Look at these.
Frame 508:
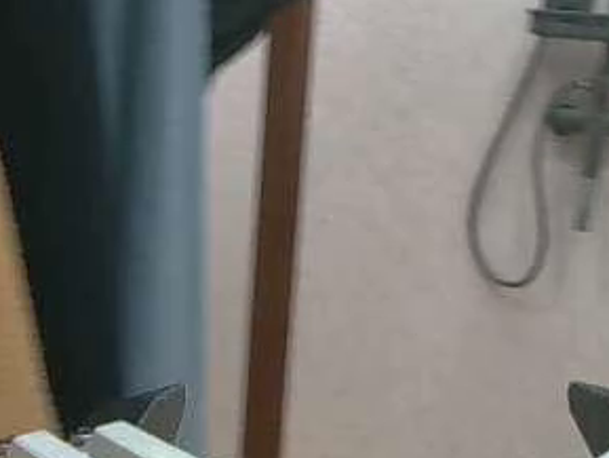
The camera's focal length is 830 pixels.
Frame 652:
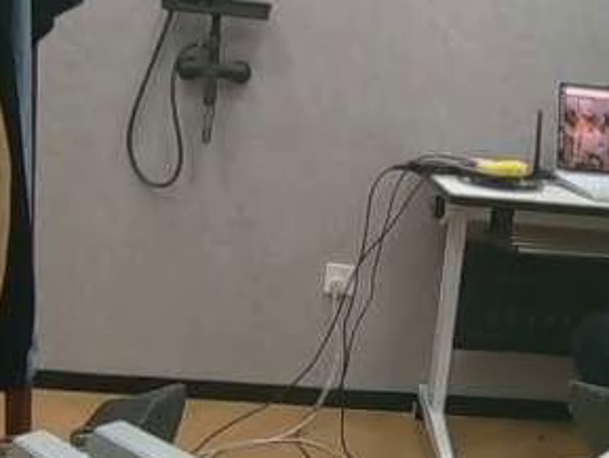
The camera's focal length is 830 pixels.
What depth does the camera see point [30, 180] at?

3.4 feet.

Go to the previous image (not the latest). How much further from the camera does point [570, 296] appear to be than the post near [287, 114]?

2.2 feet.

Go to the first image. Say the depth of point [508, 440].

5.5 feet.

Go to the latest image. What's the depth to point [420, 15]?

7.3 feet.

